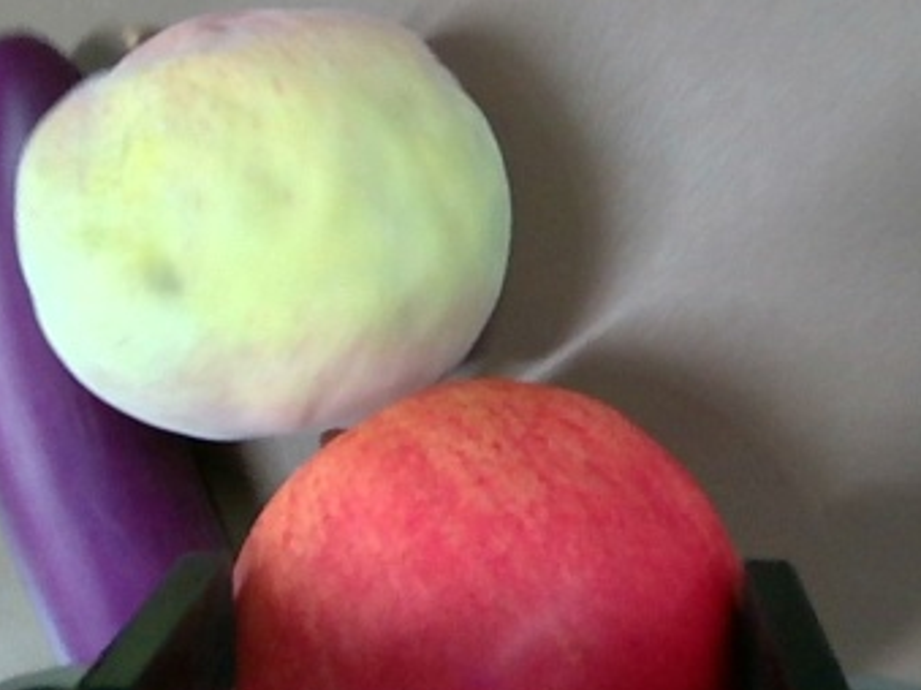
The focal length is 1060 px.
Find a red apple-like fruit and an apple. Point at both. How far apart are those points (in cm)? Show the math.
Red apple-like fruit: pixel (487, 590), depth ~ 13.0 cm
Apple: pixel (264, 207), depth ~ 15.5 cm
Offset across the image ~ 5.9 cm
Depth offset = 15.5 - 13.0 = 2.5 cm
Distance = sqrt(offset across the image**2 + depth offset**2) = sqrt(5.9**2 + 2.5**2) = 6.4 cm
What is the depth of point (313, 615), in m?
0.14
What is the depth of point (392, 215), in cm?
16.3
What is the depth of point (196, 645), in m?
0.14
